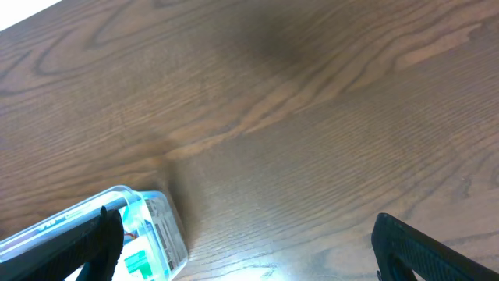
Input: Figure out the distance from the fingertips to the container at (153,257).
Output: 24.8 cm
